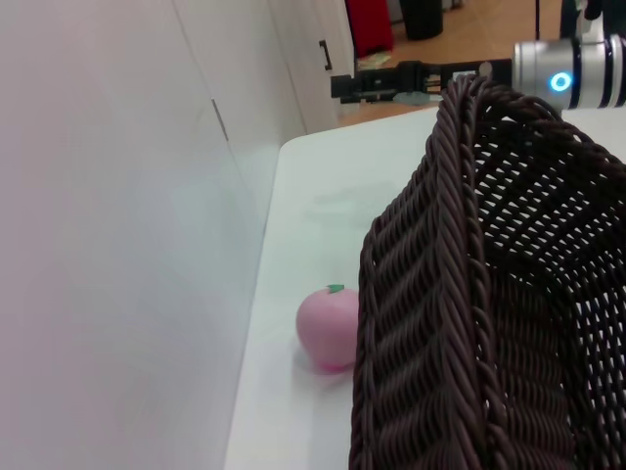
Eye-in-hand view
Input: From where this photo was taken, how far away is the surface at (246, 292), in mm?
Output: approx. 545 millimeters
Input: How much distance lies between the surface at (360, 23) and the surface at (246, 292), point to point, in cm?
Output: approx. 228.5 centimeters
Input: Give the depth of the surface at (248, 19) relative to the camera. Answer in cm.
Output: approx. 73.6 centimeters
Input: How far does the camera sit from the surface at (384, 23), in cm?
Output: approx. 259.2 centimeters
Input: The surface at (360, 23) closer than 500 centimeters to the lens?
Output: yep
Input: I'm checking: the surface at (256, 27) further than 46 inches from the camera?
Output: nope
